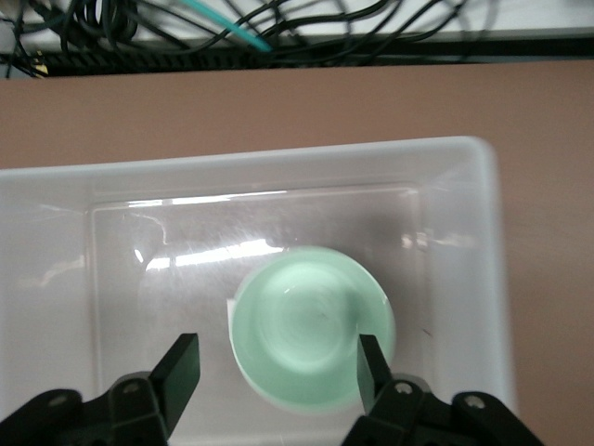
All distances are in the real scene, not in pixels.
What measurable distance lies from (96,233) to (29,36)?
0.192 m

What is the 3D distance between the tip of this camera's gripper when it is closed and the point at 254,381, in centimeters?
12.3

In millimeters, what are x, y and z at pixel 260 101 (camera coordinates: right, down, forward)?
(-35, -112, 320)

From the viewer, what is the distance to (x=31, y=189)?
243 millimetres

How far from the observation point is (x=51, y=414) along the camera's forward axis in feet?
0.318

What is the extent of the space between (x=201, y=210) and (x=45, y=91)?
18.2 centimetres

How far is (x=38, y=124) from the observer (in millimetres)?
323

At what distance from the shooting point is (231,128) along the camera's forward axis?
0.319 meters

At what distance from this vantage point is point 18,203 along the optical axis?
0.824 ft

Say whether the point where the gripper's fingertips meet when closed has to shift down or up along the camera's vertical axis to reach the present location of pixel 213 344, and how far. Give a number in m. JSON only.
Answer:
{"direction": "down", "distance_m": 0.039}

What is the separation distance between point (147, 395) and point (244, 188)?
8.33 inches

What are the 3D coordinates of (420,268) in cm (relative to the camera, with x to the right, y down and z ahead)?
(10.4, 3.5, 31.0)

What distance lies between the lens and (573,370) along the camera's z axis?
30.4 cm

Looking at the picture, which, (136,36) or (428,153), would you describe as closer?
(428,153)

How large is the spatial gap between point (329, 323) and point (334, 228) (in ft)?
0.271

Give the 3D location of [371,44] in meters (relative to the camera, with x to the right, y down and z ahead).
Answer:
(0.067, -0.170, 0.332)

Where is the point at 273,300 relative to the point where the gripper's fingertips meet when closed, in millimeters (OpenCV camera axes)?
(-13, 1, 147)

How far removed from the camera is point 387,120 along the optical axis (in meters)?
0.317

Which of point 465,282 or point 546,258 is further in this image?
point 546,258

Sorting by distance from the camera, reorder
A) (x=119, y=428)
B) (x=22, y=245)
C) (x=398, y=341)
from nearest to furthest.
(x=119, y=428)
(x=22, y=245)
(x=398, y=341)

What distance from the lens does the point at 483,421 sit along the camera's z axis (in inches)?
3.70

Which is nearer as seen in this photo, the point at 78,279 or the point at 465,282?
the point at 465,282

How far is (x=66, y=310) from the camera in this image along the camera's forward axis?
303 millimetres

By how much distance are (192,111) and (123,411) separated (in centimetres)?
27.5

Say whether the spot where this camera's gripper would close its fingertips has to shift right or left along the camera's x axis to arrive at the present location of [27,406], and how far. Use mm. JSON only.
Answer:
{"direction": "left", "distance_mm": 67}

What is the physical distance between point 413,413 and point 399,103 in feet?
0.908

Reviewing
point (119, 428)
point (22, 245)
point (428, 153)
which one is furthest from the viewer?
point (22, 245)
